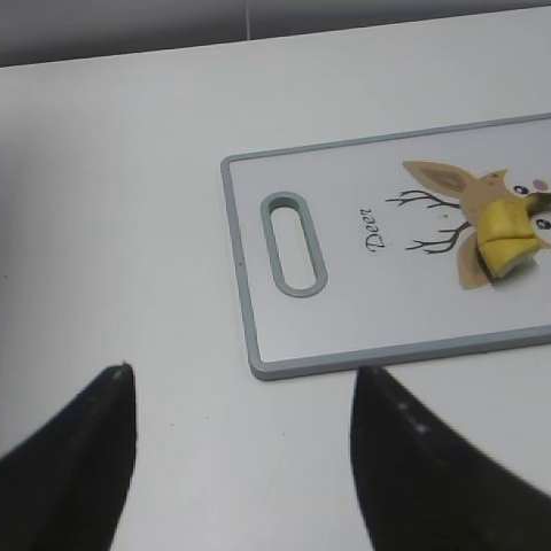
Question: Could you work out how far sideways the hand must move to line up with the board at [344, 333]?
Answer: Right: 74mm

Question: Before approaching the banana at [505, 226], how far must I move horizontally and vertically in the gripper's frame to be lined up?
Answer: Right: 189mm / down: 48mm

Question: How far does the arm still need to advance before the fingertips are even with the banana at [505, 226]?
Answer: 285mm

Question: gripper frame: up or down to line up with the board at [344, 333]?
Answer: Down

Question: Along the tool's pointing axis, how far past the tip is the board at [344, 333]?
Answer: 249mm

